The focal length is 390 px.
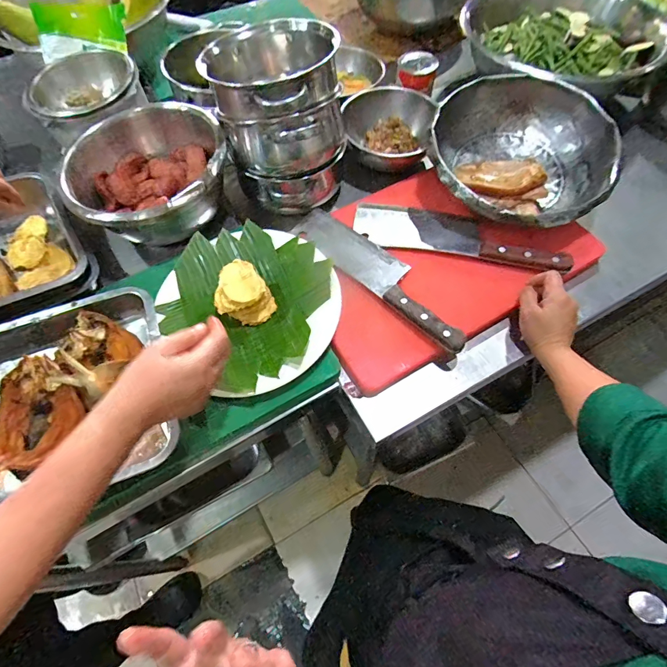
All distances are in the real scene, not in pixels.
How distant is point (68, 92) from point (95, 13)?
0.14 m

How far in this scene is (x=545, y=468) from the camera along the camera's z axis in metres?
1.22

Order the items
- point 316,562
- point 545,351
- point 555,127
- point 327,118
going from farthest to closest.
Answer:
point 316,562
point 555,127
point 327,118
point 545,351

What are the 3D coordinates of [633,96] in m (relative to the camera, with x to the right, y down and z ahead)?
(0.595, -0.469, 0.775)

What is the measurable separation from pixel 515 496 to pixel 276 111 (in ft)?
4.30

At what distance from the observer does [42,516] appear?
0.32 metres

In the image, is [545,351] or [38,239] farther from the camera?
[38,239]

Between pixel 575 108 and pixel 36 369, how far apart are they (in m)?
0.87

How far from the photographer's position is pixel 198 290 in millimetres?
557

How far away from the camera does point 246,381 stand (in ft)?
1.58

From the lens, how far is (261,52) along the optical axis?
0.57 m

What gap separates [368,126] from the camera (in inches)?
30.39

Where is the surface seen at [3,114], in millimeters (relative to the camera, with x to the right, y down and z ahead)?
(-644, -428, 763)

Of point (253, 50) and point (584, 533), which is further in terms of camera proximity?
point (584, 533)

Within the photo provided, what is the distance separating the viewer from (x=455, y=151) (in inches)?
26.89

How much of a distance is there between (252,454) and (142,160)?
0.60m

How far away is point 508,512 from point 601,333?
1058mm

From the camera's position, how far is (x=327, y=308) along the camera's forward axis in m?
0.52

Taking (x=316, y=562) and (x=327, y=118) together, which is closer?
(x=327, y=118)

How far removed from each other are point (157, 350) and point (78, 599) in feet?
3.99

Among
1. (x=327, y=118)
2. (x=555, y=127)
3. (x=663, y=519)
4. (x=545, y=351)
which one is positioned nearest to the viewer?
(x=663, y=519)

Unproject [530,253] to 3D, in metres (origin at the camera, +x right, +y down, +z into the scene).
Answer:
(0.289, -0.117, 0.575)

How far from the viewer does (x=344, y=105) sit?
73.4cm
